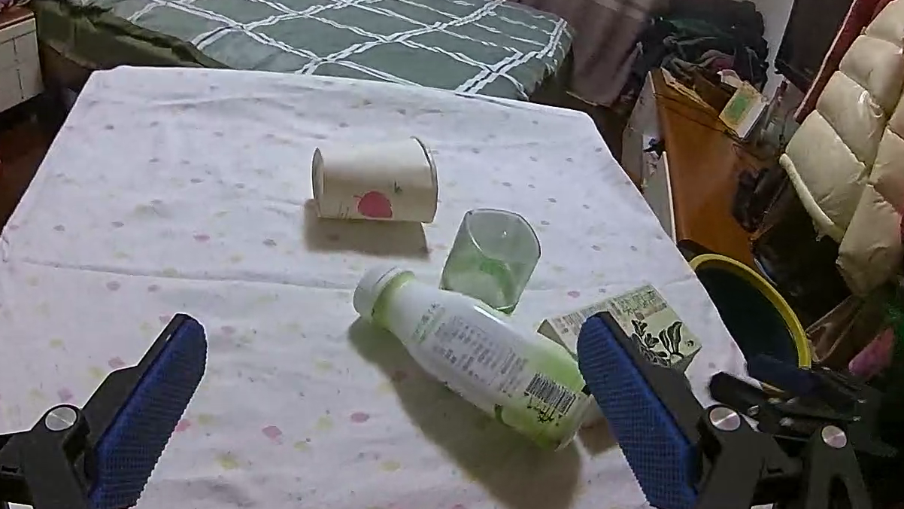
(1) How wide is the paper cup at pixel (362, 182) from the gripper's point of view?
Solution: 5.8 centimetres.
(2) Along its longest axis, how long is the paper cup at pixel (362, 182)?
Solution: 9.2 centimetres.
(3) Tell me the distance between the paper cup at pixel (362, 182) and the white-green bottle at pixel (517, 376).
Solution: 17.9 centimetres.
